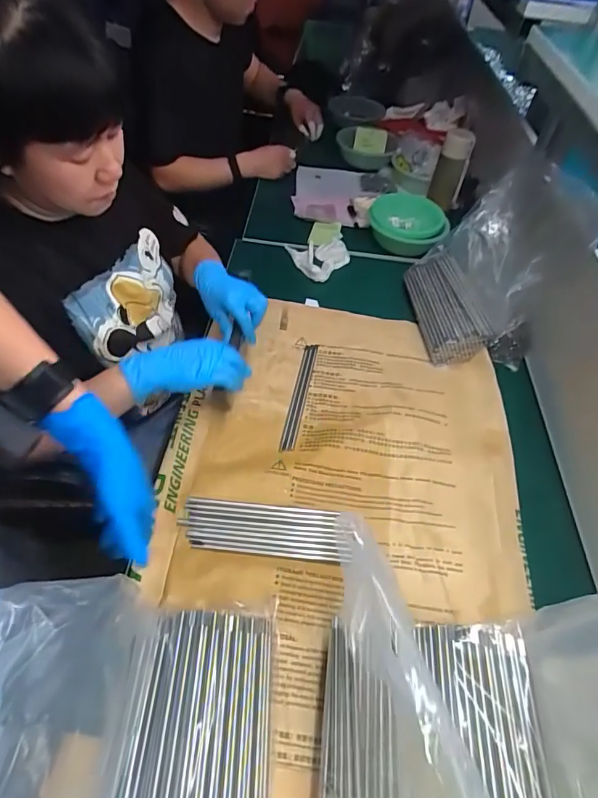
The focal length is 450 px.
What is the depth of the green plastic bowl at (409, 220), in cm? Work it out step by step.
Opposite edges: (369, 224), (449, 224)
Real size: about 18.8 cm
Size in pixels = 449 - 369 = 80 px
Distance from the camera = focal length * real size / size in pixels = 450 * 18.8 / 80 = 105.8 cm
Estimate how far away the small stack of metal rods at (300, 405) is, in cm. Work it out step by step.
Opposite edges: (312, 345), (285, 451)
Real size: about 18.9 cm
Size in pixels = sqrt((312 - 285)^2 + (451 - 345)^2) = 109 px
Distance from the camera = focal length * real size / size in pixels = 450 * 18.9 / 109 = 78.0 cm
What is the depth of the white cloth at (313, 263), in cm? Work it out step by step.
Opposite edges: (288, 253), (349, 253)
Real size: about 13.8 cm
Size in pixels = 349 - 288 = 61 px
Distance from the camera = focal length * real size / size in pixels = 450 * 13.8 / 61 = 101.8 cm
